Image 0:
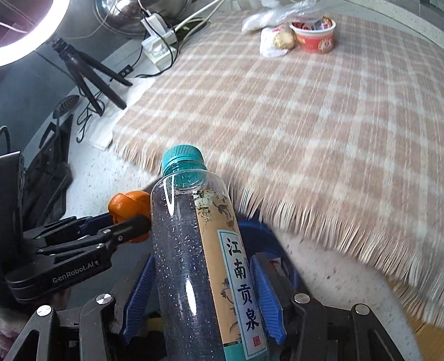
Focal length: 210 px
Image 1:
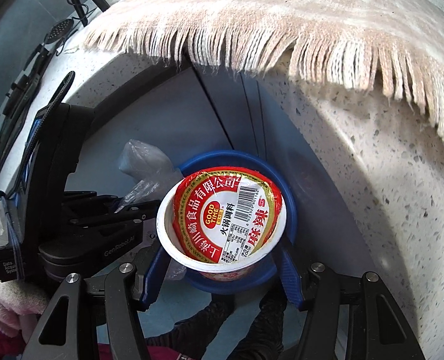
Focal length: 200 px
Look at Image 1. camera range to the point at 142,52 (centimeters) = 11.3
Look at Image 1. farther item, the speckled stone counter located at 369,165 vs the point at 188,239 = point at 188,239
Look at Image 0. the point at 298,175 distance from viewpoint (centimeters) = 17.7
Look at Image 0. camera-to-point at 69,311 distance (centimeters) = 5.8
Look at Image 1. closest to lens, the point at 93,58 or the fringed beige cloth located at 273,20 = fringed beige cloth located at 273,20
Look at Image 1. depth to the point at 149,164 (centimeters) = 19.2
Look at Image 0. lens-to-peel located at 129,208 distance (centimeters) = 19.1
